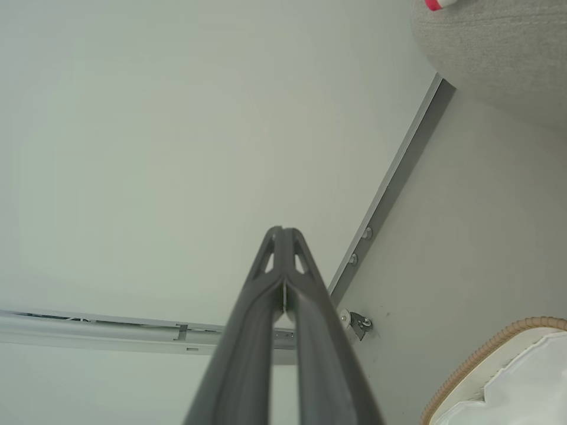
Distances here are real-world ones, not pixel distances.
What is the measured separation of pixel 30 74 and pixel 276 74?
0.44 metres

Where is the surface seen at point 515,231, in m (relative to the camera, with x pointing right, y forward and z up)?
(0.384, 0.480, -0.032)

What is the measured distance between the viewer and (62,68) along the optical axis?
0.49 meters

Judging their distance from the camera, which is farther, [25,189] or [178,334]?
[178,334]

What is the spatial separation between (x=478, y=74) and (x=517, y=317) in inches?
15.53

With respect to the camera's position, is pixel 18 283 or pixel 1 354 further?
pixel 18 283

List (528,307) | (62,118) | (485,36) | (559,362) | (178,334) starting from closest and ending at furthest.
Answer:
(485,36) < (559,362) < (528,307) < (62,118) < (178,334)

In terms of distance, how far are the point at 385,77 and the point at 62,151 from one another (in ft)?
2.22

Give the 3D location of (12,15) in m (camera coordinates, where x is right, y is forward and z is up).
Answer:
(-0.446, 0.431, 0.325)

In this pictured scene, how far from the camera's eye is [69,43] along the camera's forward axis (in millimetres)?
471

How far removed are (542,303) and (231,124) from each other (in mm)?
609

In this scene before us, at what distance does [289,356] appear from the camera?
82.4 centimetres

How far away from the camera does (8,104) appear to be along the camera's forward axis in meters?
0.49

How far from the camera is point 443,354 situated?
0.57 m

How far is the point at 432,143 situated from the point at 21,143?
2.898ft

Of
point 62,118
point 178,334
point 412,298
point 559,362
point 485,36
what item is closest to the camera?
point 485,36

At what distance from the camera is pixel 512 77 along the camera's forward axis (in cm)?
23.2

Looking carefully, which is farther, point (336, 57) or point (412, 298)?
point (412, 298)

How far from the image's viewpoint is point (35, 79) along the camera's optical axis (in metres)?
0.48

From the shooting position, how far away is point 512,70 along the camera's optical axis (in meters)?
0.23

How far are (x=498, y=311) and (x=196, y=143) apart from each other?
63.7 centimetres

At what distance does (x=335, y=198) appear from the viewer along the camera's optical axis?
2.393 feet

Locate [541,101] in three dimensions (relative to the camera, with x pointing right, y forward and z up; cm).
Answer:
(20.9, 23.2, 9.0)
